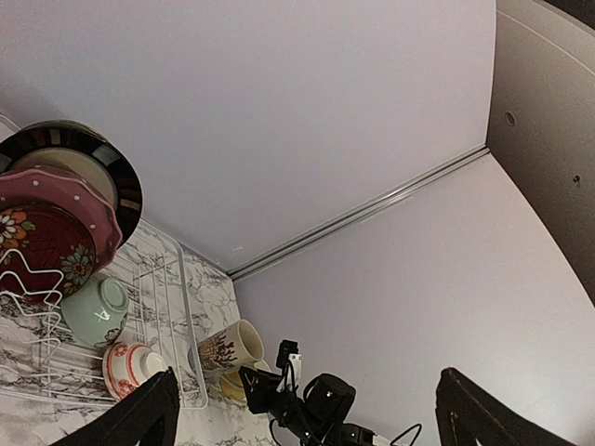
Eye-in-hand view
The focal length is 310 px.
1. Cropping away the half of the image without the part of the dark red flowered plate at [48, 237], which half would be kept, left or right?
Left.
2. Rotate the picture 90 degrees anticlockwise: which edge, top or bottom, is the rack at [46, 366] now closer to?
Bottom.
